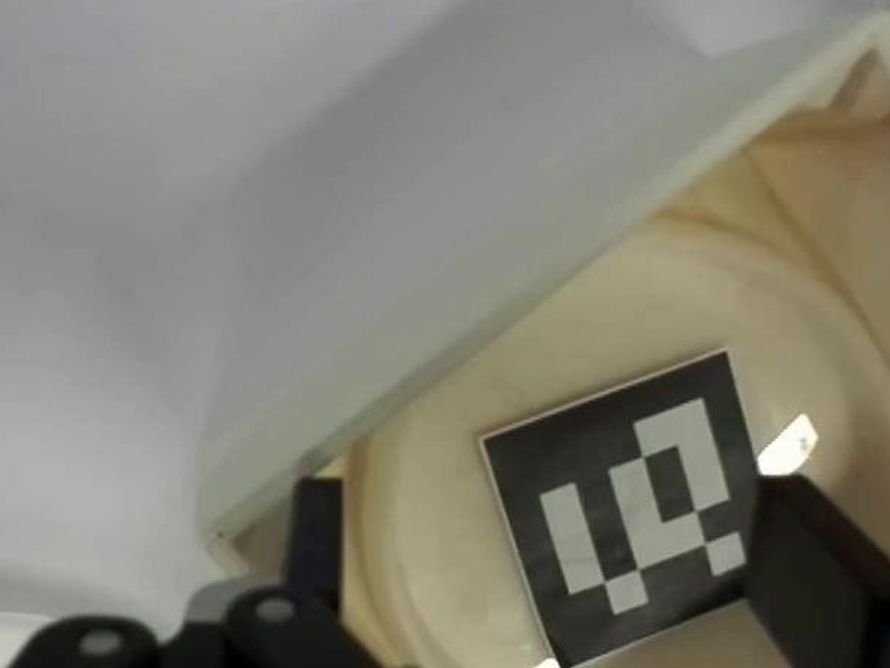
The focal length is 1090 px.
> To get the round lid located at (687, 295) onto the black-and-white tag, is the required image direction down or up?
down
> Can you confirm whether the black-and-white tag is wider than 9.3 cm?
Nope
